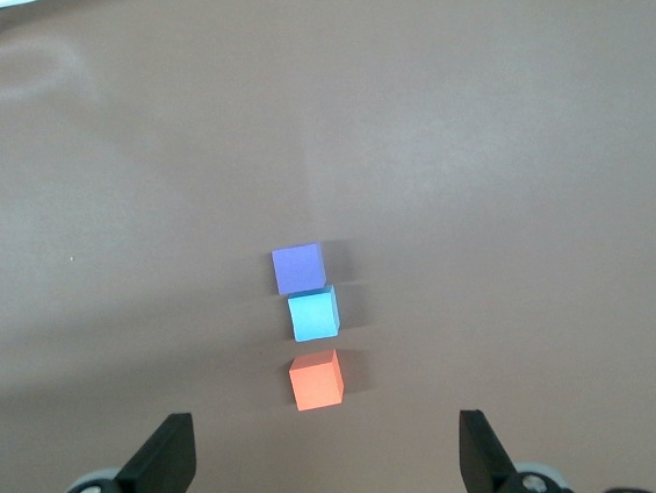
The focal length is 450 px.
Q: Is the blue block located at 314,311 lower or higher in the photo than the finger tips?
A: Higher
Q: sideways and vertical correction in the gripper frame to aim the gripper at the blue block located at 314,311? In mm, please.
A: Left: 43 mm, down: 67 mm
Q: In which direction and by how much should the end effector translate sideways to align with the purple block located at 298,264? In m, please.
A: Left: 0.06 m
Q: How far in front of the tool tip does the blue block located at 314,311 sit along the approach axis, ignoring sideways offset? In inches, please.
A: 17 in
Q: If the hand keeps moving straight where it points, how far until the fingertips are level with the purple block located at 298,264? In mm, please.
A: 445 mm
